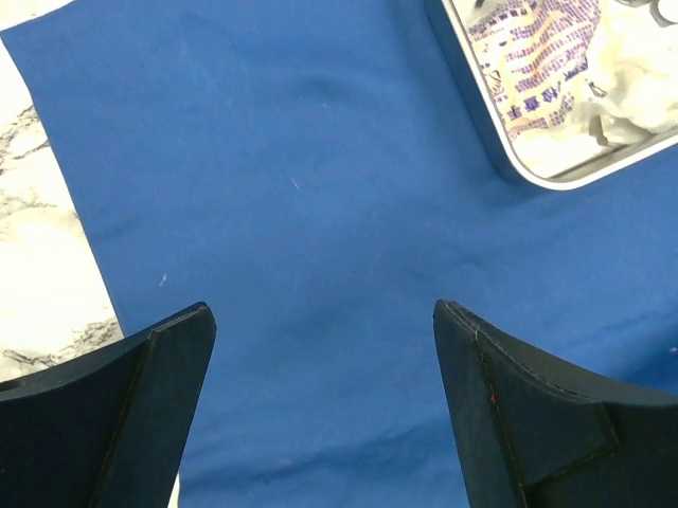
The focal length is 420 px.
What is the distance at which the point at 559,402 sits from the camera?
6.5 centimetres

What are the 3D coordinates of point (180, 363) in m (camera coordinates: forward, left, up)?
(0.118, 0.046, -0.030)

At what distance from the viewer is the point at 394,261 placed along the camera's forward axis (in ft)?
0.838

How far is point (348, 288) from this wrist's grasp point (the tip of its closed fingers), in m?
0.108

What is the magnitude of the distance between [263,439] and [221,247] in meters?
0.124

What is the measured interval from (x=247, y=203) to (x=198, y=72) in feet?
0.284

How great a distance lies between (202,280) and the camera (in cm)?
26.0

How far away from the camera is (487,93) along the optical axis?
0.207m

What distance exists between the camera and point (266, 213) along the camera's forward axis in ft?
0.844

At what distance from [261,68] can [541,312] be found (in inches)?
9.00

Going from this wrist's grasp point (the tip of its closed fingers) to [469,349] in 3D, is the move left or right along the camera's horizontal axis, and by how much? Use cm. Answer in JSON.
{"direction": "right", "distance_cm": 4.1}

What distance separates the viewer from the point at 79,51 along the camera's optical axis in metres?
0.256

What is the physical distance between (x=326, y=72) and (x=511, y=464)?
23.4cm

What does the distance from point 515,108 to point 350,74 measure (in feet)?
0.323

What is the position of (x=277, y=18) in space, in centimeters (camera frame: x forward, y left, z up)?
(25.2, 4.0, 14.8)

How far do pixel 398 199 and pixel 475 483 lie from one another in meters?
0.175

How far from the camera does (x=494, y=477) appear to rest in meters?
0.094

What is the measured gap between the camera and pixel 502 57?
22.4 cm

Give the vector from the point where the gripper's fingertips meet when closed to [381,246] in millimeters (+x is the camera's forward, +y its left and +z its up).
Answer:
(106, -31, 27)

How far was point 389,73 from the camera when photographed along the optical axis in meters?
0.251

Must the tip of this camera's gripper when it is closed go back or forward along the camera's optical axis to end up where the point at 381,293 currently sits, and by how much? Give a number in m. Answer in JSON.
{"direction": "forward", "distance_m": 0.107}

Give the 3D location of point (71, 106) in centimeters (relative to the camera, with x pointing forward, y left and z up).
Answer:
(25.8, 17.1, 9.6)
